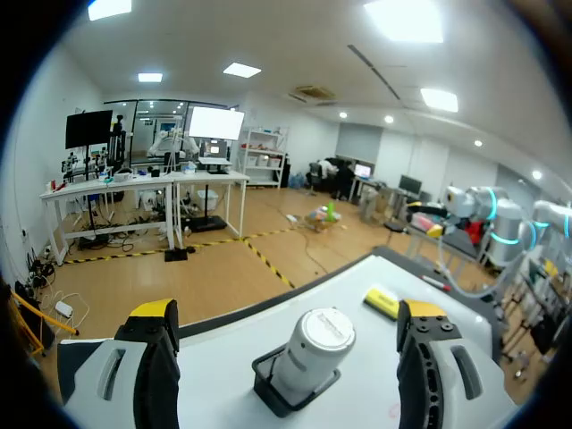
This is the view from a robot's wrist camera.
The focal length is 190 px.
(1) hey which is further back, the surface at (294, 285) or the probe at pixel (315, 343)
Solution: the surface at (294, 285)
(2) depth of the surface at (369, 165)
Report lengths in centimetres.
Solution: 485 centimeters
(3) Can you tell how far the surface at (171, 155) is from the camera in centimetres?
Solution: 218 centimeters
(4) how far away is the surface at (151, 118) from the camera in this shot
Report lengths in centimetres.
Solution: 357 centimeters
